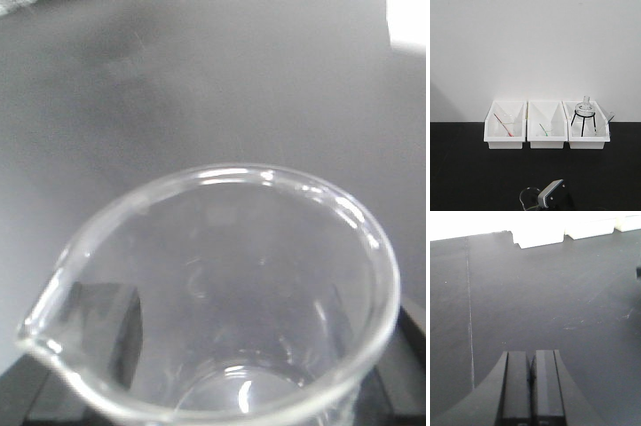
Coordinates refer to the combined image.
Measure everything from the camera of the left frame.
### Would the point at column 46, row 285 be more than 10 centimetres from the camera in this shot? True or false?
true

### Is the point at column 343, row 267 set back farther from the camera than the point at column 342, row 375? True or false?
true

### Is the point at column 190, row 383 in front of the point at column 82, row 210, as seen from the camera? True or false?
true

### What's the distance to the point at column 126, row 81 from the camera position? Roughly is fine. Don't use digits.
forty-three centimetres

